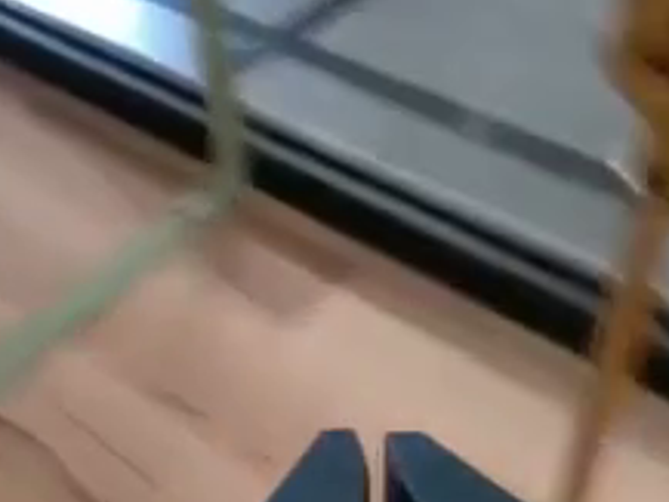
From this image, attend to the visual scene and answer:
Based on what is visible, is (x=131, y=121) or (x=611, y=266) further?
(x=131, y=121)

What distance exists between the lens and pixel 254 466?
0.932 ft

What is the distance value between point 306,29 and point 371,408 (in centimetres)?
187.2

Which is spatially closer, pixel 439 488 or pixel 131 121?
pixel 439 488

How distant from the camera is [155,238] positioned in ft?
1.17

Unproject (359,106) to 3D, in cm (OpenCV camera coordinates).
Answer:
(4.3, -26.6, 188.6)

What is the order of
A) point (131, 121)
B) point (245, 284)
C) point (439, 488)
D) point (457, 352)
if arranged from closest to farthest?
point (439, 488)
point (457, 352)
point (245, 284)
point (131, 121)

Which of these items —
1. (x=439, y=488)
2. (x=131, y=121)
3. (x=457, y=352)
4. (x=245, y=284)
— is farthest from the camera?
(x=131, y=121)

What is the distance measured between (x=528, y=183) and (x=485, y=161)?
89 mm

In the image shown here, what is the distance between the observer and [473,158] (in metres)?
1.76

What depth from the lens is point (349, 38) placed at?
6.780 feet

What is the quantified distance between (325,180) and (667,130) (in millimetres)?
236

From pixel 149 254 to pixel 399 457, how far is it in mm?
263

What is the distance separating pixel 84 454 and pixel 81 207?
0.12 meters

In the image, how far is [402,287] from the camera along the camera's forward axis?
338mm

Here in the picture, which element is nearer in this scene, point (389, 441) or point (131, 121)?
point (389, 441)

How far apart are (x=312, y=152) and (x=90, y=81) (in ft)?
0.36

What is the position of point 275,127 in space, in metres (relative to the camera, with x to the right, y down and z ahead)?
(-0.022, -0.045, 0.376)

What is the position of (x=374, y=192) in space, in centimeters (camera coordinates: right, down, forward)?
(1.3, -2.0, 35.2)

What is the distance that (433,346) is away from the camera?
31.9cm

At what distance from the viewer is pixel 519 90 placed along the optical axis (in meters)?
1.91

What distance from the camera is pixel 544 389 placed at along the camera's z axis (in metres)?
0.30

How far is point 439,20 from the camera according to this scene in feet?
6.93
